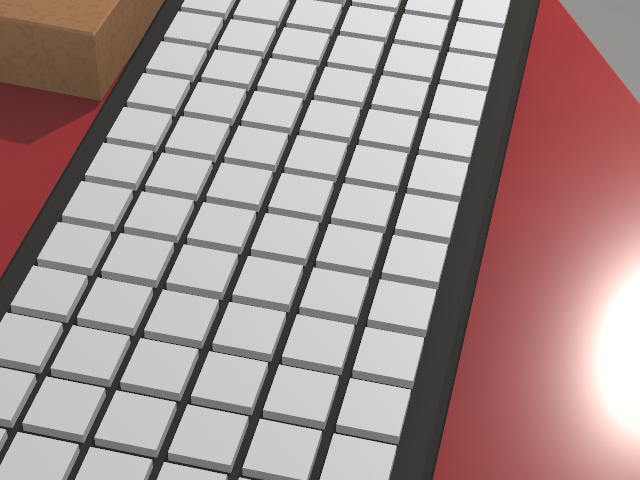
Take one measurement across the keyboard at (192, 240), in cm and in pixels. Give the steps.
True size ≈ 13.4 cm
Endpoints: (22, 240), (485, 240)
Size in pixels = 485 − 22 = 463 px
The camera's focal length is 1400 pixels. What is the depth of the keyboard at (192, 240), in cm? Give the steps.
Depth = focal length × true size / size in pixels = 1400 × 13.4 / 463 = 40.5 cm
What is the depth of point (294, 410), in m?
0.35
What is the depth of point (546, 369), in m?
0.39
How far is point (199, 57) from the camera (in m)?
0.47
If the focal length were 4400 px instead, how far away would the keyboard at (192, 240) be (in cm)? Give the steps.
Depth = focal length × true size / size in pixels = 4400 × 13.4 / 463 = 127.3 cm
